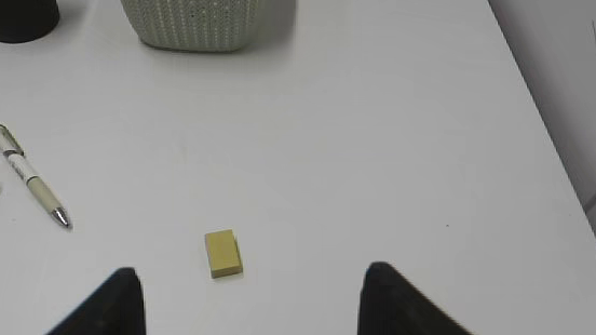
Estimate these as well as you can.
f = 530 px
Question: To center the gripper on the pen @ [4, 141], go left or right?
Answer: left

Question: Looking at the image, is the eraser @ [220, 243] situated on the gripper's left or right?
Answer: left

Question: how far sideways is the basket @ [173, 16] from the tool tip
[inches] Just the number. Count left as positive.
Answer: 3

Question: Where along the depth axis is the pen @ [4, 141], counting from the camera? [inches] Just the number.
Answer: 17

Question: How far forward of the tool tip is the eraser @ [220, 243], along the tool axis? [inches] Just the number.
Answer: 9

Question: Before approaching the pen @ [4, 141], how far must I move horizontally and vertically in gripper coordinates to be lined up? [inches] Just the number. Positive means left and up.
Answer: [8, -3]

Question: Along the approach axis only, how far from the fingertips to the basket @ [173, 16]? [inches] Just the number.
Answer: 16

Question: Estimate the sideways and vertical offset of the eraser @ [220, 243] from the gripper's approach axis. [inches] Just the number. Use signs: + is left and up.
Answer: [1, -5]

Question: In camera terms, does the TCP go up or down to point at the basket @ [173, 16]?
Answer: up

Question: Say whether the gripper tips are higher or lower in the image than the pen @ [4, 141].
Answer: lower

